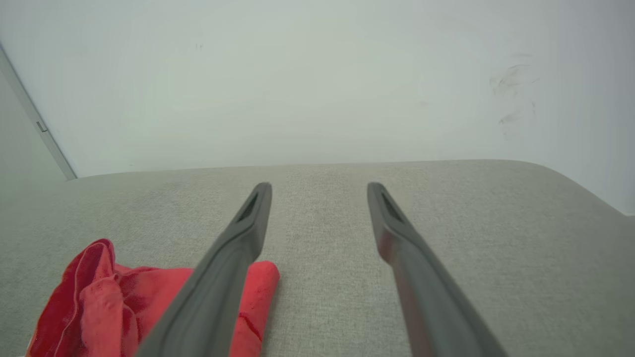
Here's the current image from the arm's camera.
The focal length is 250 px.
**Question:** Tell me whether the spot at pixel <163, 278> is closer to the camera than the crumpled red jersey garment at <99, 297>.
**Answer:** No.

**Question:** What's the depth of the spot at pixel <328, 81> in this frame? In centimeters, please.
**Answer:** 60.2 centimeters.

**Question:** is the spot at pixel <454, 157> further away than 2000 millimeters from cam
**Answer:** No.

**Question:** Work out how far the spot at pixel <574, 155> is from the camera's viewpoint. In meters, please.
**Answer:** 0.596 meters.

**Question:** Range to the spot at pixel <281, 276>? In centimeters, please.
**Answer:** 24.2 centimeters.

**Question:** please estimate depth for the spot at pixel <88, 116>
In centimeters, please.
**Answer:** 75.3 centimeters.

